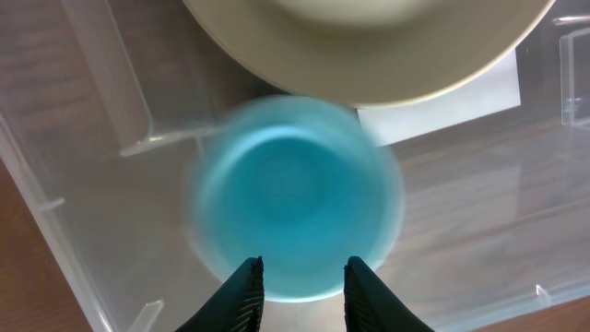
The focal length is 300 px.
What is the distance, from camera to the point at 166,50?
0.201 metres

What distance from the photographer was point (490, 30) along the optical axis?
132 mm

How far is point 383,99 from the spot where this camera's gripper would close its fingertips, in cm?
7.9

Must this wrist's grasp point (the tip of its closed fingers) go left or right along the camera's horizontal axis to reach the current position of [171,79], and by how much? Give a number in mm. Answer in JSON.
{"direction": "left", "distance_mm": 86}

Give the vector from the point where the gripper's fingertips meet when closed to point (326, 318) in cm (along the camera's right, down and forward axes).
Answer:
(2.7, 10.0, 16.8)

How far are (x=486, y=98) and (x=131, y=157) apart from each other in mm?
268

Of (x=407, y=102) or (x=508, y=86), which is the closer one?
(x=407, y=102)

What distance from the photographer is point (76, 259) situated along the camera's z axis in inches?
9.09

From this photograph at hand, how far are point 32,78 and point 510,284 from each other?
0.416 metres

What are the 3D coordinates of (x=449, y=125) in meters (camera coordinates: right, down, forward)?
(0.117, -0.032, 0.229)

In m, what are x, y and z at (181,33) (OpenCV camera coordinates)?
(-0.078, -0.089, 0.199)

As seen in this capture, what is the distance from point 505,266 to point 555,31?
0.645 feet

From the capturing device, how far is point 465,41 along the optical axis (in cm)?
13.9

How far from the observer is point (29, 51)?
0.636 feet

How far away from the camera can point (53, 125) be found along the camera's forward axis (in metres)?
0.206

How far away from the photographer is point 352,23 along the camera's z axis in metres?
0.188

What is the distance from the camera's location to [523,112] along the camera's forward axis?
0.233m

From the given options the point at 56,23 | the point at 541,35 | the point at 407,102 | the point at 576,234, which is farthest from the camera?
the point at 576,234

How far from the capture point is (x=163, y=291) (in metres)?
0.244

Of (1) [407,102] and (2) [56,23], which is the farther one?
(2) [56,23]

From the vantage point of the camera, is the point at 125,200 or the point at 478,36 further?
the point at 125,200

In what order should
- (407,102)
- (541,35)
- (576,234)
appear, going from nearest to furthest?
1. (407,102)
2. (541,35)
3. (576,234)

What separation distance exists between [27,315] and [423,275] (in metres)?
0.330

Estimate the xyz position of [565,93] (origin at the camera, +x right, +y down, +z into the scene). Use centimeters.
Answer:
(21.0, -5.7, 23.2)

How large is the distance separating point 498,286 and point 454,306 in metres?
0.044

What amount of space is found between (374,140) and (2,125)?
26.1 centimetres

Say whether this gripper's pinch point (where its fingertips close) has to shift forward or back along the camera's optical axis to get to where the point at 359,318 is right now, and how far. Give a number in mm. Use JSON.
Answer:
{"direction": "back", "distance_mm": 36}
